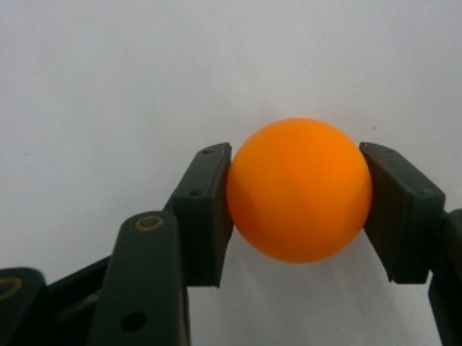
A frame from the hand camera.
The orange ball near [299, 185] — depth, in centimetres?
about 8.5 centimetres

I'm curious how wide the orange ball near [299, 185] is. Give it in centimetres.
about 4.1 centimetres

